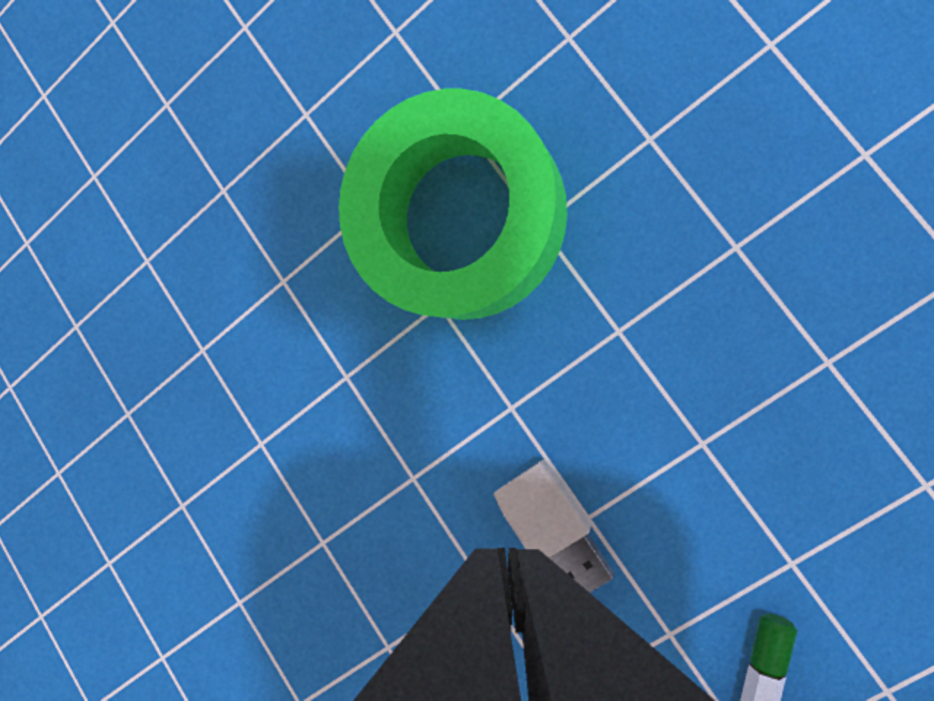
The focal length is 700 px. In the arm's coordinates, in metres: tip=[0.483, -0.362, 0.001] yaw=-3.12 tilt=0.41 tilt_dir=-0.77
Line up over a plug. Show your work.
Plug: pixel (553, 525)
Going straight down, the gripper lands at: (532, 522)
Offset right in the image ≈ 0.005 m
Offset up in the image ≈ 0.000 m
Image right, in the arm's axes = (cos(yaw), sin(yaw)) = (cos(-3.12), sin(-3.12)) = (-1.000, -0.022)
Image up, in the arm's axes = (-sin(yaw), cos(yaw)) = (0.022, -1.000)
Move = offset right × image right + offset up × image up = 0.005 × (-1.000, -0.022) + 0.000 × (0.022, -1.000) = (-0.005, 0.000) m
New position = tip + move = (0.483, -0.362) + (-0.005, 0.000) = (0.478, -0.362) m
Distance to move = √((-0.005)² + 0.000²) = 0.005 m
Already lined up (within 0.02 m)? 0.005 < 0.02, so yes
